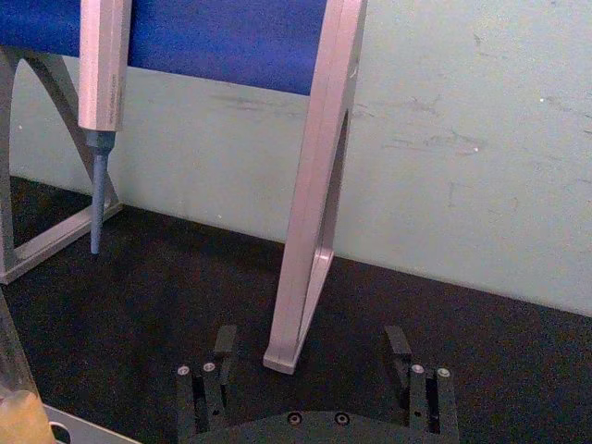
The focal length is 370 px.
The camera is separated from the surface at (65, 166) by 49.5 centimeters.
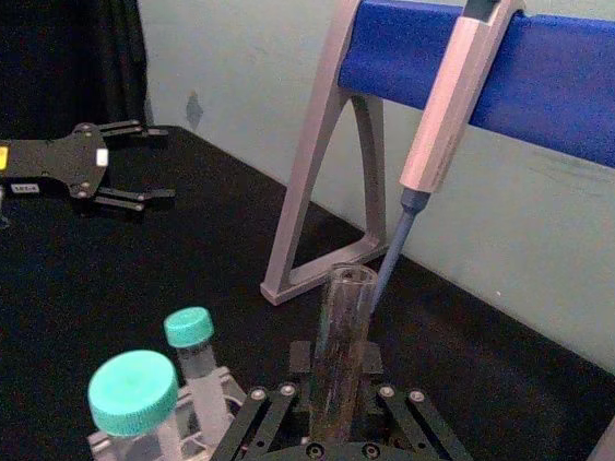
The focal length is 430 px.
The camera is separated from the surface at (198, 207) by 58.8 centimeters.
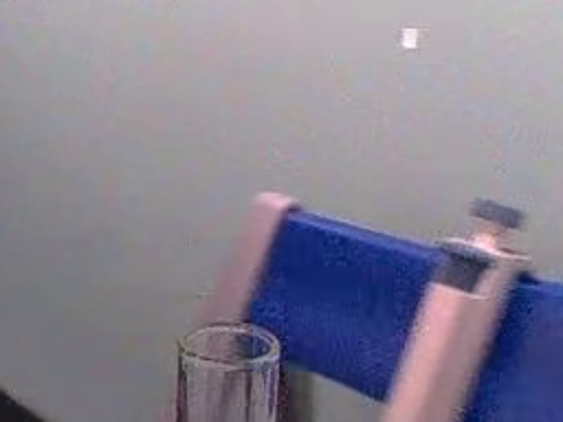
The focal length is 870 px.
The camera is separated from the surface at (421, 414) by 32.2 centimeters.
